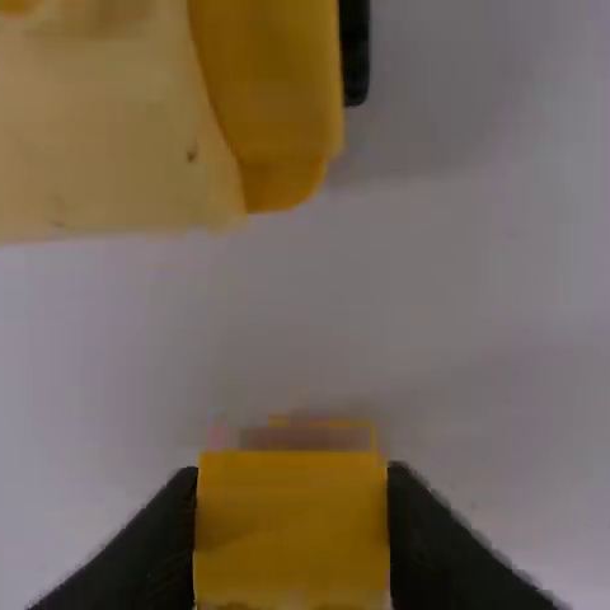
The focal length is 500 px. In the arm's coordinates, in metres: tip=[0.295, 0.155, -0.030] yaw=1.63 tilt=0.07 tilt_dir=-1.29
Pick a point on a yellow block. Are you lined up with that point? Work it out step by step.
Yellow block: at (291, 545)
Spot straight below the gripper: (293, 493)
Error right in the picture ≈ 0.001 m
Error up in the picture ≈ 0.005 m (measured in the arm's xy plane; from this camera angle, the point appears below the landing spot)
Picture right, in the arm's axes = (cos(yaw), sin(yaw)) = (cos(1.63), sin(1.63)) = (-0.059, 0.998)
Picture up, in the arm's axes = (-sin(yaw), cos(yaw)) = (-0.998, -0.059)
Move = error right × picture right + error up × picture up = 0.001 × (-0.059, 0.998) + 0.005 × (-0.998, -0.059) = (-0.005, 0.001) m
Target = tip + move = (0.295, 0.155) + (-0.005, 0.001) = (0.290, 0.156) m
Distance to move = √((-0.005)² + 0.001²) = 0.005 m
Lined up (within 0.02 m)? 0.005 < 0.02, so yes
